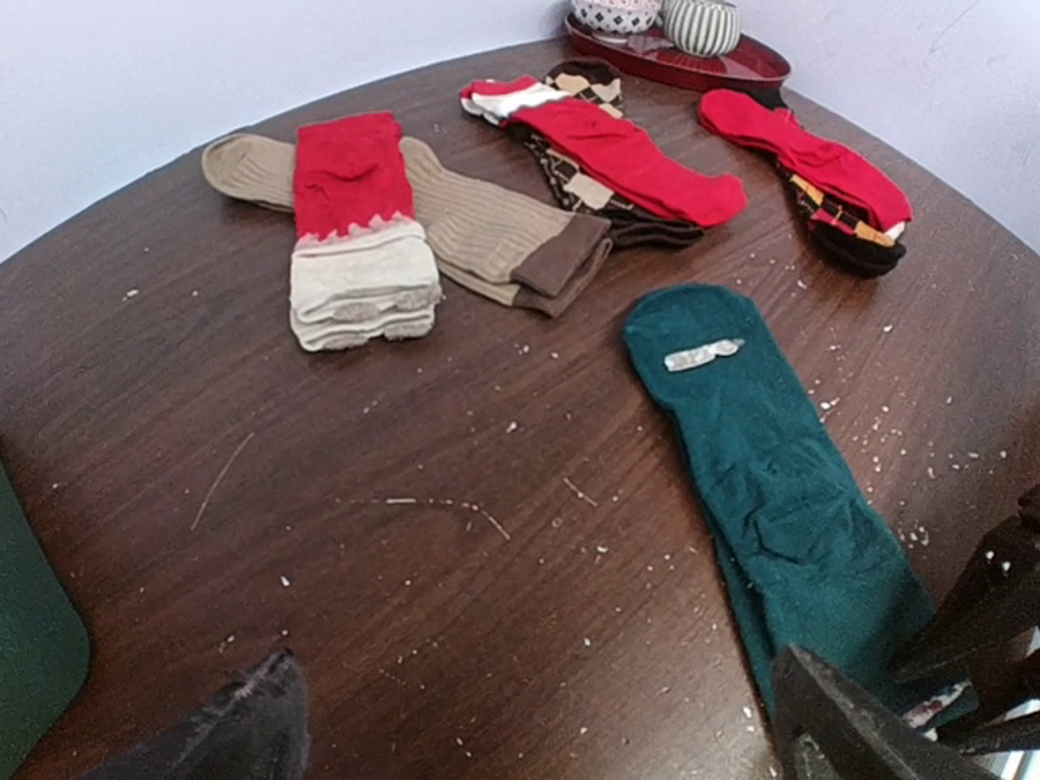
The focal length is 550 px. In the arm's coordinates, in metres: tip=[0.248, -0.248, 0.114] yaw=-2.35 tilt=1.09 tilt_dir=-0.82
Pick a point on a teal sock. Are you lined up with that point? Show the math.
Teal sock: pixel (818, 572)
Where the gripper would land, going straight down: (521, 723)
Gap right in the picture ≈ 0.125 m
Gap up in the picture ≈ 0.053 m
Picture right, in the arm's axes = (cos(yaw), sin(yaw)) = (cos(-2.35), sin(-2.35)) = (-0.703, -0.711)
Picture up, in the arm's axes = (-sin(yaw), cos(yaw)) = (0.711, -0.703)
Move = gap right · picture right + gap up · picture up = 0.125 · (-0.703, -0.711) + 0.053 · (0.711, -0.703) = (-0.050, -0.126) m
Target = tip + move = (0.248, -0.248) + (-0.050, -0.126) = (0.198, -0.374) m
Distance to move = √((-0.050)² + (-0.126)²) = 0.136 m
Lined up (within 0.02 m)? 0.136 ≥ 0.02, so no
